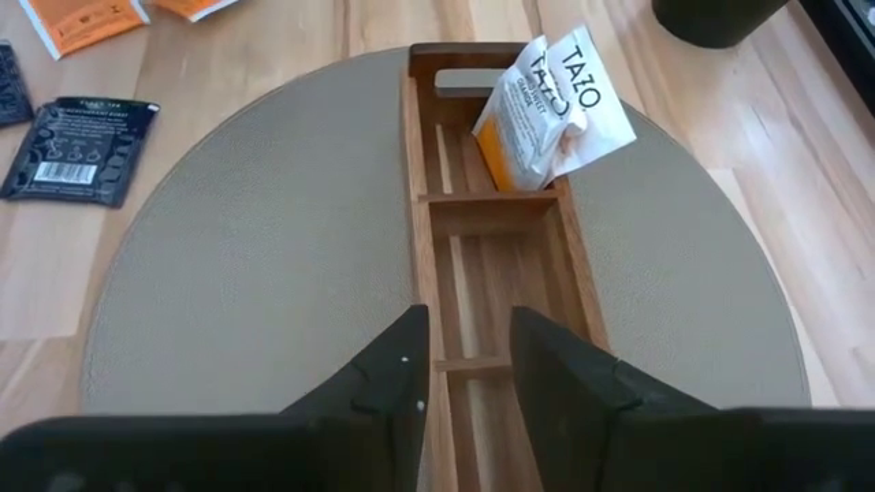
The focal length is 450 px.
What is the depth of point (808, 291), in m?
0.265
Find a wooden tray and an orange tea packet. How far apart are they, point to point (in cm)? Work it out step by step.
Wooden tray: pixel (499, 253), depth ≈ 24.6 cm
Orange tea packet: pixel (74, 22), depth ≈ 30.1 cm
Offset across the image ≈ 32.4 cm
Depth offset = 30.1 - 24.6 = 5.5 cm
Total distance = sqrt(offset across the image^2 + depth offset^2) = sqrt(32.4^2 + 5.5^2) = 32.9 cm
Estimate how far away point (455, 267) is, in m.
0.240
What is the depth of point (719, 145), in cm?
30.8
